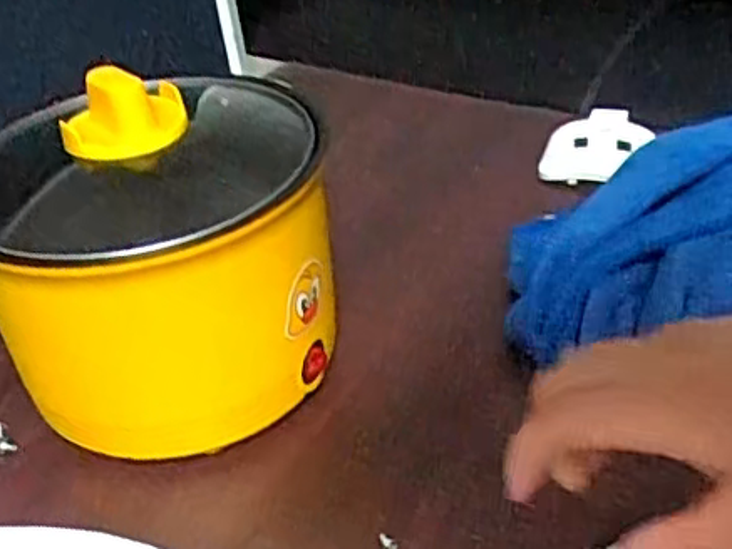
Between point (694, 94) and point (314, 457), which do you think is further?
point (694, 94)

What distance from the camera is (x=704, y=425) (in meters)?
0.31

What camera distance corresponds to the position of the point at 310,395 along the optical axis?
1.511 feet

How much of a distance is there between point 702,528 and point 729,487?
0.02 metres

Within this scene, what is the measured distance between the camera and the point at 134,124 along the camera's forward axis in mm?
412

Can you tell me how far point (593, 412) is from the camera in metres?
0.32

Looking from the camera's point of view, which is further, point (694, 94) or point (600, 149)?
point (600, 149)

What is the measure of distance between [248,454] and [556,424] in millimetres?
186

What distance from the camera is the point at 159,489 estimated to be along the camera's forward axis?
0.45 meters

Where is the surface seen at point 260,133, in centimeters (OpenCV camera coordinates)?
(-5.5, -7.3, 48.4)

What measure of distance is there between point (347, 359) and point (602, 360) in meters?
0.15

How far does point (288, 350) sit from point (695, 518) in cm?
19.6

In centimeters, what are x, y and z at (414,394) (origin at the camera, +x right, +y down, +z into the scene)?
(2.4, 5.8, 45.7)

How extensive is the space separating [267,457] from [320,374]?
49mm

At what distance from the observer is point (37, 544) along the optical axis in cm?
29.1

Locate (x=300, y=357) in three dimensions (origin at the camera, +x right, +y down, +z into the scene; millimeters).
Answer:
(-31, 39, 442)

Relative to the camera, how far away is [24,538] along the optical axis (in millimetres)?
289

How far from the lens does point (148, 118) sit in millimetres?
415

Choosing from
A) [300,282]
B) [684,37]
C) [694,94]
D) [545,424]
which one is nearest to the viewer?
[545,424]

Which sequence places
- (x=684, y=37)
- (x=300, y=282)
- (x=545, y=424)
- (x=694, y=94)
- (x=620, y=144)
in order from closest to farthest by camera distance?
(x=545, y=424), (x=300, y=282), (x=684, y=37), (x=694, y=94), (x=620, y=144)

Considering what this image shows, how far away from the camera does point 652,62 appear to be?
0.51 meters

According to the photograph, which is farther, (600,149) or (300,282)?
(600,149)

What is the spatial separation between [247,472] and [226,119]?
178mm
